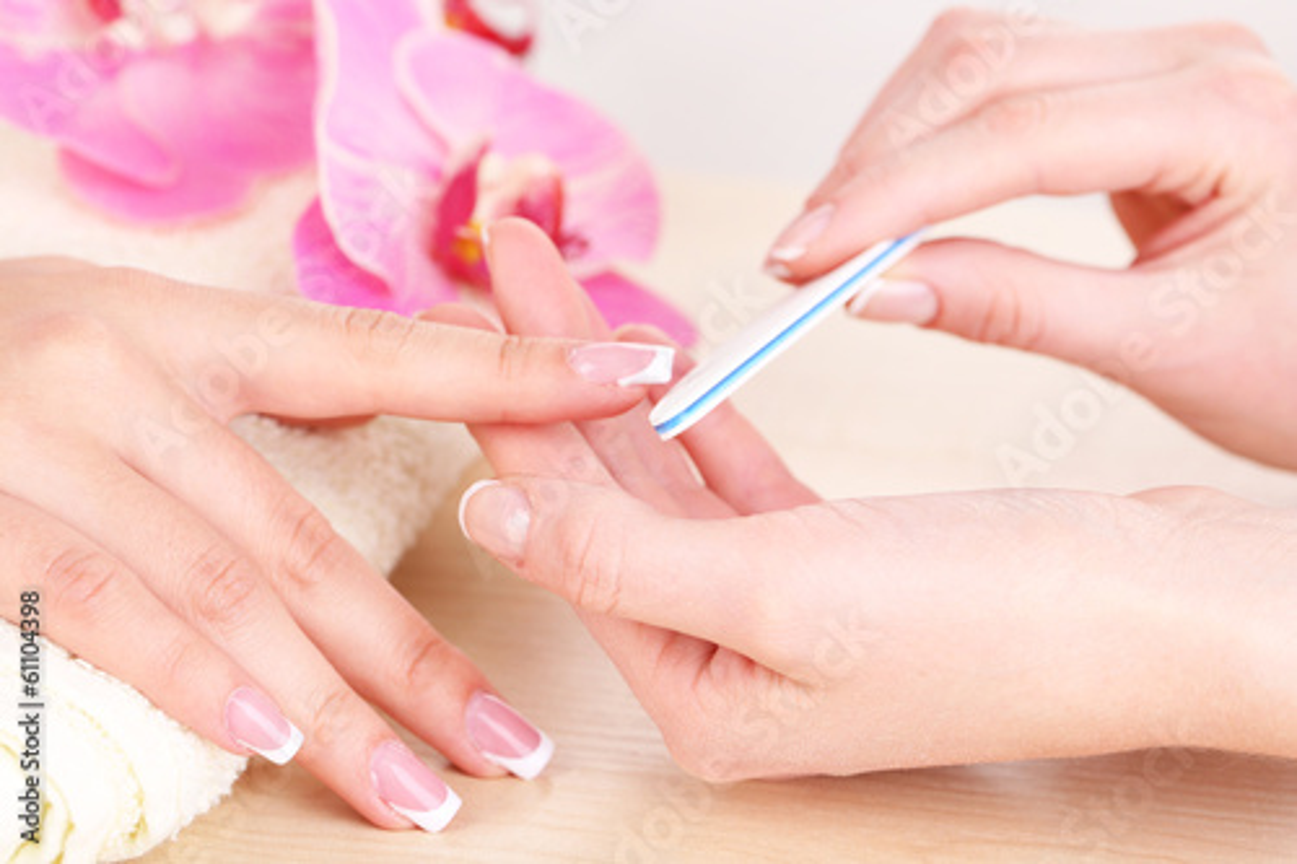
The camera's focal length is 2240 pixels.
Q: Estimate depth: the blue and white nail file at (774, 336).
A: 0.335 m
Q: what depth is the orchid petal at (543, 128) at
A: 0.455 m
Q: How much distance separates the camera from point (156, 94)?
A: 0.436 m
Q: i need the depth for point (551, 712)
A: 0.343 m
